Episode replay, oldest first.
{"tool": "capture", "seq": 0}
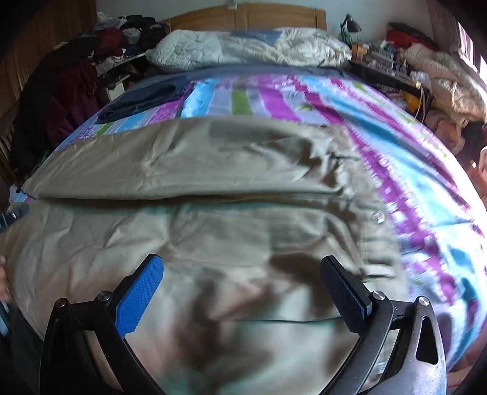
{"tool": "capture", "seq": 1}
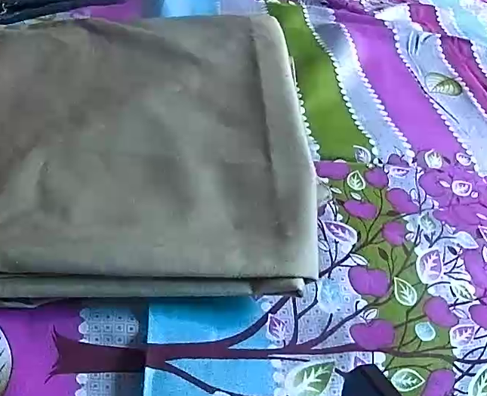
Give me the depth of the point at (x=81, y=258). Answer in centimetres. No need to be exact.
~23 cm.
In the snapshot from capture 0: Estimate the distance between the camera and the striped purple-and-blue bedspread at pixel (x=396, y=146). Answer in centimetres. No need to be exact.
~29 cm.
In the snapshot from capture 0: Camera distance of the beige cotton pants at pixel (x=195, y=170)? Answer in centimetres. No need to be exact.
~26 cm.
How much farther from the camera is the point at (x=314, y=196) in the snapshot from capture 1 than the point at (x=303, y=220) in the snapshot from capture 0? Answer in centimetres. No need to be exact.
8 cm.
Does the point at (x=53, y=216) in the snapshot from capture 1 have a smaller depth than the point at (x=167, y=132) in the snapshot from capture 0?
Yes.
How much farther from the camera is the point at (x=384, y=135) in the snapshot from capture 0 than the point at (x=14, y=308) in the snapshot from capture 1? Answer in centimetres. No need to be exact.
8 cm.
